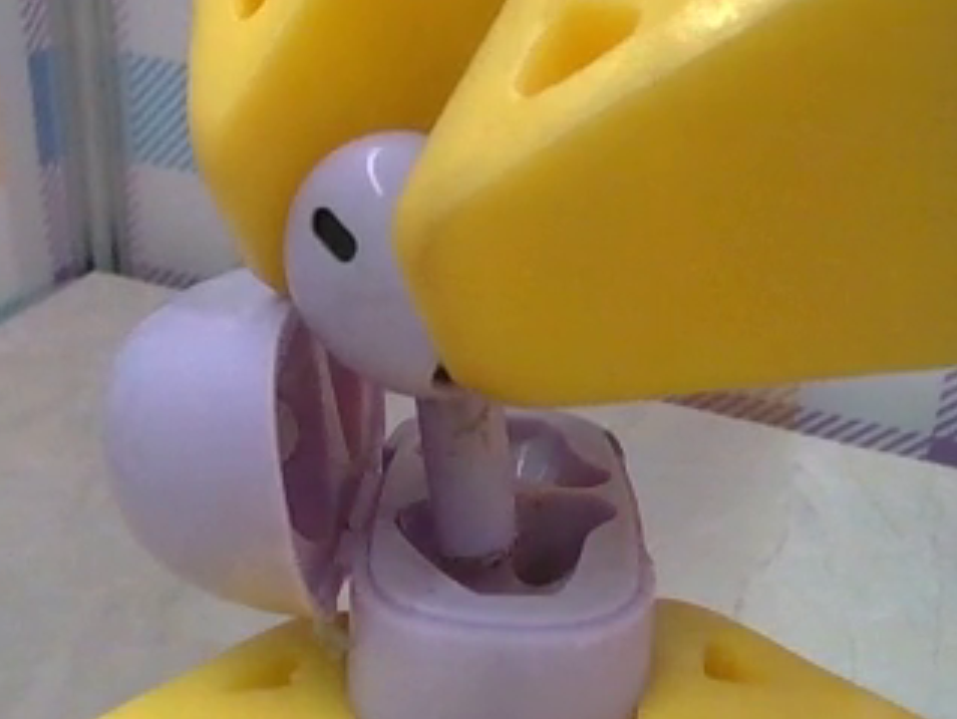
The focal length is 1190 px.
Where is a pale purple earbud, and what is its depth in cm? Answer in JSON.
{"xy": [341, 260], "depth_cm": 6.9}
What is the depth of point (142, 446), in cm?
7.4
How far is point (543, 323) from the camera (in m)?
0.062
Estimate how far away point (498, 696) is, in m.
0.068
